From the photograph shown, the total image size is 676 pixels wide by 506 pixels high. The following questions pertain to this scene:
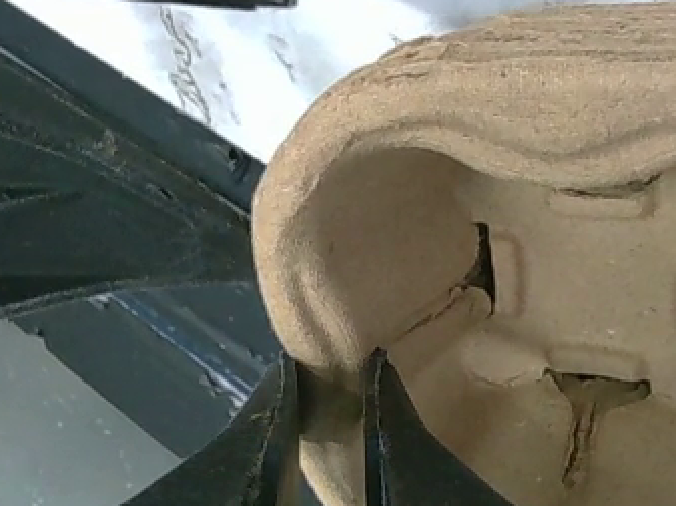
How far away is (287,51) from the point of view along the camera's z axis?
0.251 m

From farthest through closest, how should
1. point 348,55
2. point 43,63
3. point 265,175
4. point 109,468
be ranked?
point 109,468 > point 43,63 > point 348,55 > point 265,175

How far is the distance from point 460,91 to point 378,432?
4.7 cm

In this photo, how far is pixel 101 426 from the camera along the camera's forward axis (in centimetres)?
39.0

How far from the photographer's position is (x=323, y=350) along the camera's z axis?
13.7 cm

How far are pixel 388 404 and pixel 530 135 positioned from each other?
1.72 inches

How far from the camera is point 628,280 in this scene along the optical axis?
162 mm

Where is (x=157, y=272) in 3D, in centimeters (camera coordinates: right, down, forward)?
(-3.2, 0.3, 14.1)

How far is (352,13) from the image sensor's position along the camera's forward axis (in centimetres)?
23.3

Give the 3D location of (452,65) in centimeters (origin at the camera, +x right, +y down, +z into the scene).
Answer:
(1.5, -2.5, 10.6)

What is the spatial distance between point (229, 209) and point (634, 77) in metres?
0.071

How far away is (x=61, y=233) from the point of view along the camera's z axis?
0.435 ft

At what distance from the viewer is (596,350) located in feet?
0.549

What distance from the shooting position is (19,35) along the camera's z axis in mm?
325

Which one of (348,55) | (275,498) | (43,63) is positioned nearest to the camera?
(275,498)

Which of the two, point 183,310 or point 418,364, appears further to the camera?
point 183,310

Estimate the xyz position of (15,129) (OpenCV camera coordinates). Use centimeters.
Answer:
(-4.6, -1.8, 11.5)

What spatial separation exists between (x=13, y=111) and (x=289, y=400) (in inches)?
2.29

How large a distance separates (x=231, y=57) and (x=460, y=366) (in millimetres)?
144

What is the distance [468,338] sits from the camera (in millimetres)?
171

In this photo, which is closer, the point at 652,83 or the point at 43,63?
the point at 652,83

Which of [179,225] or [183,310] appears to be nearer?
[179,225]
